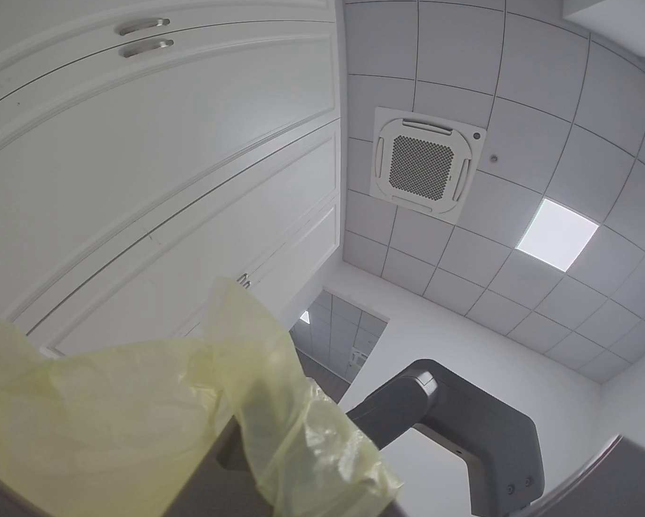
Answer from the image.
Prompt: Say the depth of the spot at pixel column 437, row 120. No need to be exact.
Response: 5 ft

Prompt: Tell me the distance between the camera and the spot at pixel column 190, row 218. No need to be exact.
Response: 2 ft

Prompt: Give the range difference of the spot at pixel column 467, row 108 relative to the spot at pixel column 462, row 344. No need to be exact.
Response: -3 ft

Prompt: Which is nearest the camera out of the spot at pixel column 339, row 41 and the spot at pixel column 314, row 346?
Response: The spot at pixel column 339, row 41

